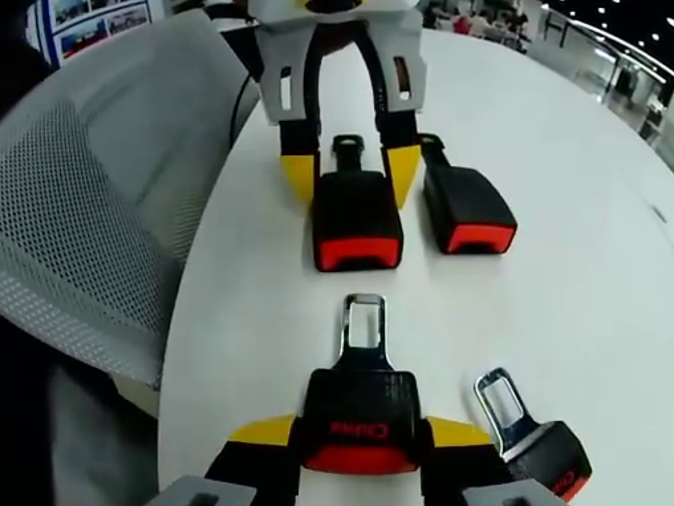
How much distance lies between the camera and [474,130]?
296 millimetres

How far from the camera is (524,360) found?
13.2cm

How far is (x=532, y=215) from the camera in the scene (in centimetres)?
20.5

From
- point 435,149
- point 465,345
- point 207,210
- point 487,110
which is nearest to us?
point 465,345

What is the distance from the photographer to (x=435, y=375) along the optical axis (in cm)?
13.3

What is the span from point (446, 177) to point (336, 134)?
14.1 centimetres

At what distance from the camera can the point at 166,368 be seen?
5.47 inches

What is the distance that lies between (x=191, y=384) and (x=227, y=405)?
1.05 inches

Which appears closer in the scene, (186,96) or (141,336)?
(141,336)

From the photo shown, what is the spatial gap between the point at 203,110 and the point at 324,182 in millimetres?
231

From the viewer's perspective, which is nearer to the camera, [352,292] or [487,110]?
[352,292]

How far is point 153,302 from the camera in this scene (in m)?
0.169

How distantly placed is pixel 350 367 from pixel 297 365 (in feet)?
0.103

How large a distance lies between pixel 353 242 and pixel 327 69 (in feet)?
1.504

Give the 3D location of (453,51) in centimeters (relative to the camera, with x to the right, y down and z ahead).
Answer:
(34.9, -65.2, 66.6)

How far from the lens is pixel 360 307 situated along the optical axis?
160 millimetres

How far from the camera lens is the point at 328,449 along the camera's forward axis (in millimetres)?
91

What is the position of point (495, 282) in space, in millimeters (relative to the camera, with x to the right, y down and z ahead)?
(106, 17, 166)

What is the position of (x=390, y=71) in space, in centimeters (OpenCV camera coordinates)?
(3.0, -11.1, 14.3)

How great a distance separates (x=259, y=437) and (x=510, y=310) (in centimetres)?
16.0

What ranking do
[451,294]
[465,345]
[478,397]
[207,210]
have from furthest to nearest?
[207,210]
[451,294]
[465,345]
[478,397]

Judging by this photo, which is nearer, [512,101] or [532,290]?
[532,290]

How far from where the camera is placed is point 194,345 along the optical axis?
14.8 cm
